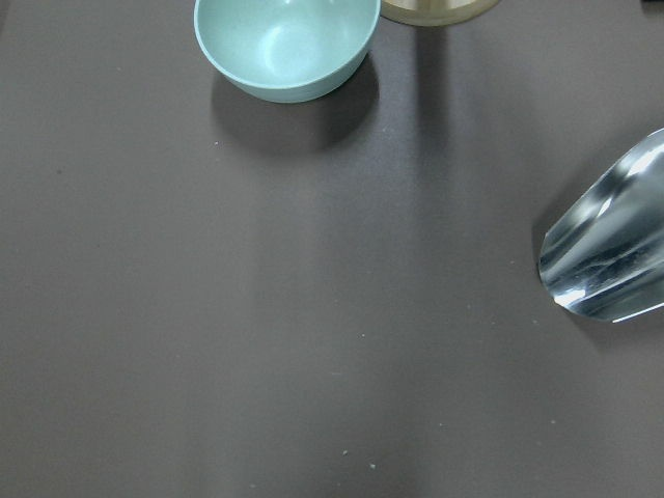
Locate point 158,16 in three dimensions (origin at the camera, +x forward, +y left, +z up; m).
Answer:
(0.422, 0.154, 0.204)

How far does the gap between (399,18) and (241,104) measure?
0.147 meters

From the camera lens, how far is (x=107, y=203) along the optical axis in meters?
0.379

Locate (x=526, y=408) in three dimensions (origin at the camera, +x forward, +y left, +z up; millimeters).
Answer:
(309, -124, -104)

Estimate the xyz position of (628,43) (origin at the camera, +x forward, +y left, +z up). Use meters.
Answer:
(0.365, -0.225, 0.156)

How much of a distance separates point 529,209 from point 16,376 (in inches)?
15.43

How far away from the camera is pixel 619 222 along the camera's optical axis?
11.15 inches

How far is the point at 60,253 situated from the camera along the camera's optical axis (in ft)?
1.221

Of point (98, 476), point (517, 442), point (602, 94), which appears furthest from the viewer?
point (602, 94)

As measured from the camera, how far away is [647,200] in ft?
0.895

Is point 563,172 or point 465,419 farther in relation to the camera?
point 563,172

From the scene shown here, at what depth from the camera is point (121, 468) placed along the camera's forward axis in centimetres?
32.6

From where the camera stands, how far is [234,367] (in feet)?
1.100

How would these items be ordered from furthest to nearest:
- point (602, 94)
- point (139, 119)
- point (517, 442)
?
point (139, 119) > point (602, 94) > point (517, 442)

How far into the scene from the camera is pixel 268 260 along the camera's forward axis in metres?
0.353

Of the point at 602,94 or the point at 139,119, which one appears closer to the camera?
the point at 602,94

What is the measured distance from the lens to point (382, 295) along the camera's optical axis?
33.7 cm

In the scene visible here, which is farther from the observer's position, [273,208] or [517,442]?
[273,208]

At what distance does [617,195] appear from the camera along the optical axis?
11.30 inches

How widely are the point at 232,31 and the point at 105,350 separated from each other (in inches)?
10.32

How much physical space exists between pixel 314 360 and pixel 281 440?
56 mm

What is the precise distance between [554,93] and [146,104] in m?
0.324

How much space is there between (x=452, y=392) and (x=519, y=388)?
0.140 ft
